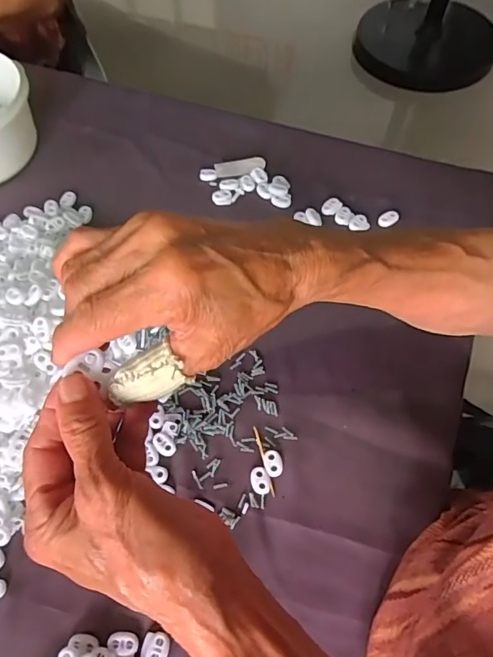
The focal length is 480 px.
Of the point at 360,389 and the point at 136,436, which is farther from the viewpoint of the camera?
the point at 360,389

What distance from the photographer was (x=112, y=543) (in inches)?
6.87

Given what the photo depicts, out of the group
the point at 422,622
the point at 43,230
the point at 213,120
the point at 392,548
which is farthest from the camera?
the point at 213,120

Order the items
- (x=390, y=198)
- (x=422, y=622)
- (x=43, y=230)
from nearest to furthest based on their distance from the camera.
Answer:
1. (x=422, y=622)
2. (x=43, y=230)
3. (x=390, y=198)

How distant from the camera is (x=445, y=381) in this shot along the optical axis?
45.0 centimetres

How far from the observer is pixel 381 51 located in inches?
62.99

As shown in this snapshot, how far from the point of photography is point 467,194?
569 mm

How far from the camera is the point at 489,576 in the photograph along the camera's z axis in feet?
0.888

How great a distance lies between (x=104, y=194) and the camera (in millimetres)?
549

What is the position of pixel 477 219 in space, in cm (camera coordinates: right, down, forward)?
(24.5, -11.4, 55.0)

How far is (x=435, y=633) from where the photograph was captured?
28.4cm

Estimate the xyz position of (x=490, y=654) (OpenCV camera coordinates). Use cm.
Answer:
(13.9, 18.7, 26.6)

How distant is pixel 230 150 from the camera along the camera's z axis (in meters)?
0.601

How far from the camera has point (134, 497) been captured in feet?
0.595

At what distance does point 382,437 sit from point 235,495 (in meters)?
0.139

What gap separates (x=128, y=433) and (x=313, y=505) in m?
0.207

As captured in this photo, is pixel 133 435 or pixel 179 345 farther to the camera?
pixel 133 435

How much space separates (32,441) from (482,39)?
177.1 centimetres

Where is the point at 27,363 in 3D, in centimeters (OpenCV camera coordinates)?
(-18.4, 3.0, 38.6)

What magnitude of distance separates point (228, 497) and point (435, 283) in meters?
0.226

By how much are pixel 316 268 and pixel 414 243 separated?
8.8 centimetres

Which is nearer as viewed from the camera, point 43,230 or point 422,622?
point 422,622

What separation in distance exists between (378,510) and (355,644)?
0.102 meters
